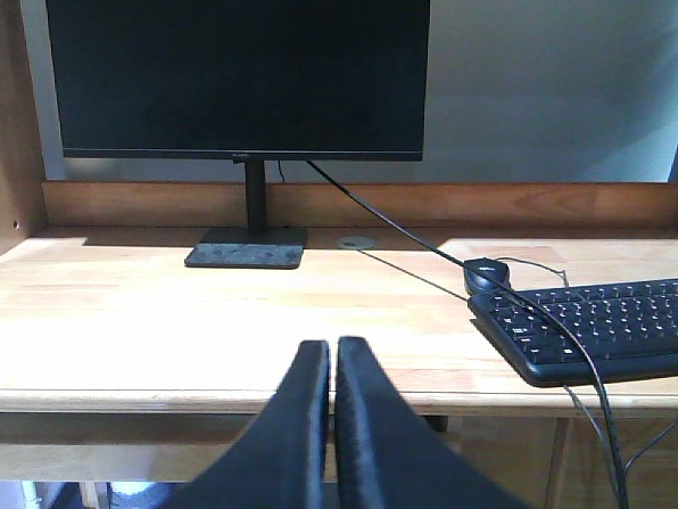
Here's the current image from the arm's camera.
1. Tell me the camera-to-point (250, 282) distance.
78.2 centimetres.
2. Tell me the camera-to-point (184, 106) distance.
81.7 centimetres.
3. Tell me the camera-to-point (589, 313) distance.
65.3 centimetres.
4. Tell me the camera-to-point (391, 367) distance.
59.4 centimetres.
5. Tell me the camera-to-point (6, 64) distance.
86.4 centimetres.
